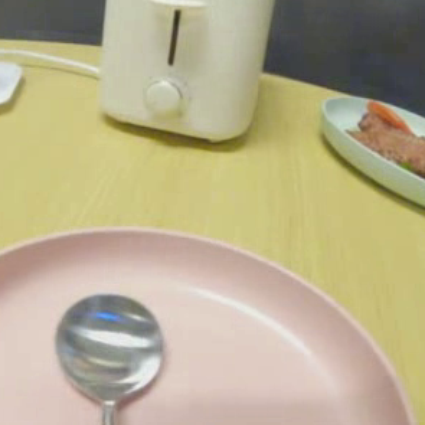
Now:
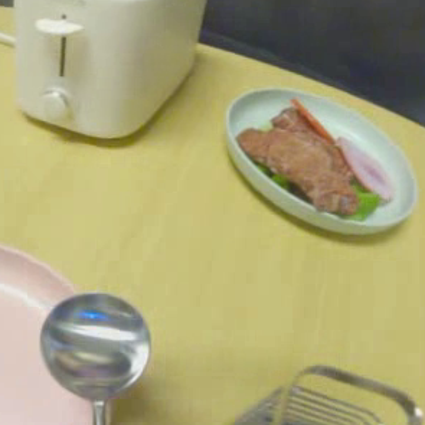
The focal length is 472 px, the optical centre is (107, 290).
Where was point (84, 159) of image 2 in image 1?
[191, 163]
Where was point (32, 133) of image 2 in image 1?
[122, 138]
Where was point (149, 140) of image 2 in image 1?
[253, 143]
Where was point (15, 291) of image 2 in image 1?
[201, 291]
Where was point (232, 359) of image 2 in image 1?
out of view
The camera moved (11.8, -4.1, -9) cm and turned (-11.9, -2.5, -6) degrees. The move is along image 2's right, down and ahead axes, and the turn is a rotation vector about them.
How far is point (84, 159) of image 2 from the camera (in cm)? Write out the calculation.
In image 1: (191, 163)
Lens distortion: too large to triangulate
Depth: about 39.9 cm
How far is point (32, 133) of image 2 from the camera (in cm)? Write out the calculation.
In image 1: (122, 138)
Lens distortion: too large to triangulate
Depth: about 41.5 cm
